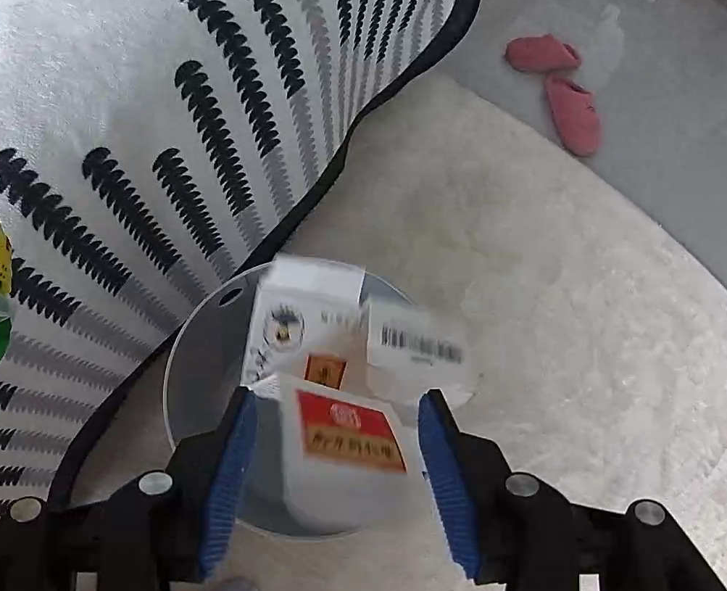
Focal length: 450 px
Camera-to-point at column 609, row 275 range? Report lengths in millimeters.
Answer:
720 millimetres
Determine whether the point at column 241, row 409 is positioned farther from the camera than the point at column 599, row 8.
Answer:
no
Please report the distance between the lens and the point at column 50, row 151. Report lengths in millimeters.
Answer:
222 millimetres
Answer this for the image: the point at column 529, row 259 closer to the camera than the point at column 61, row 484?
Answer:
no
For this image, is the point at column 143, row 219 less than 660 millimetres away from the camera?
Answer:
yes
